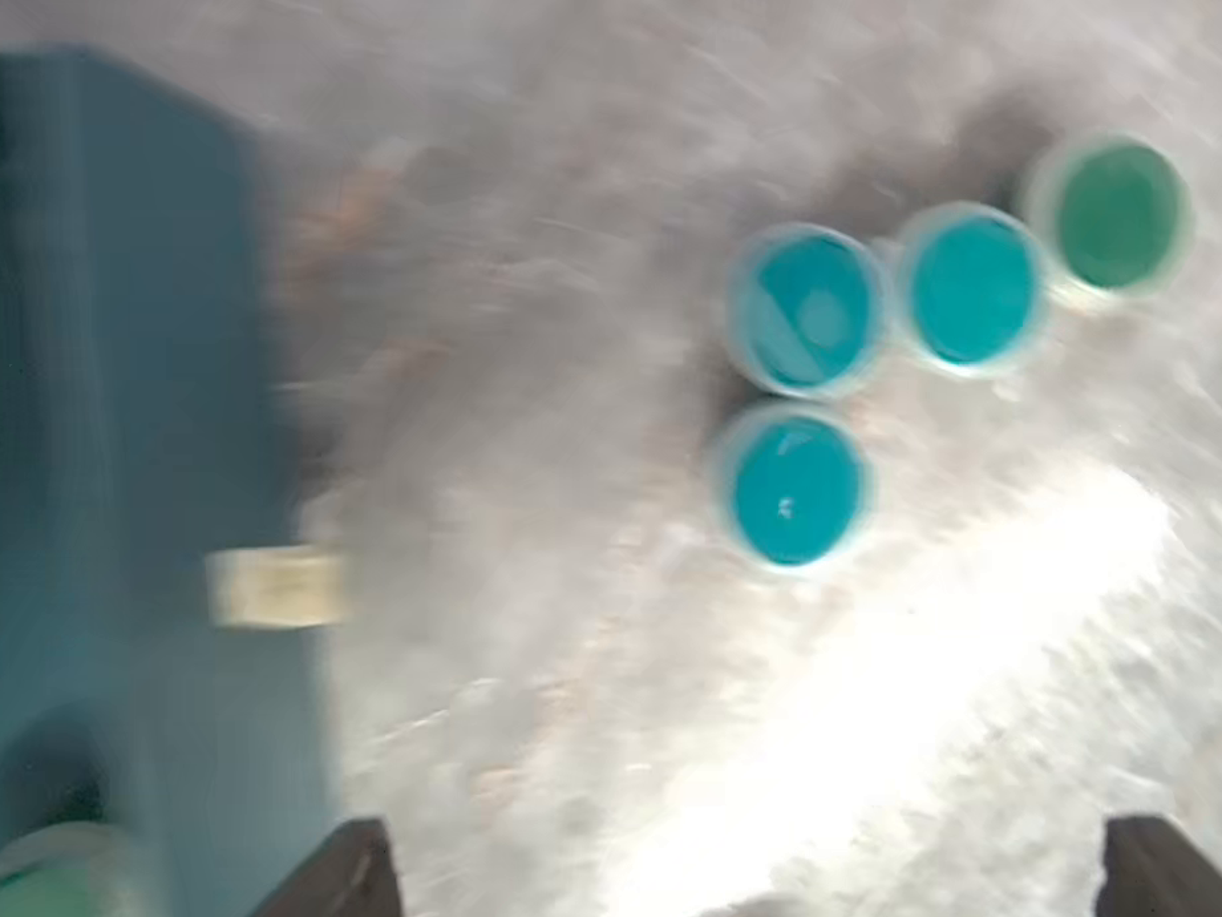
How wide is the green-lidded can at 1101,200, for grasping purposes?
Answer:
It measures about 3.2 cm.
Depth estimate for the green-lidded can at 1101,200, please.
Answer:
Its depth is about 18.4 cm.
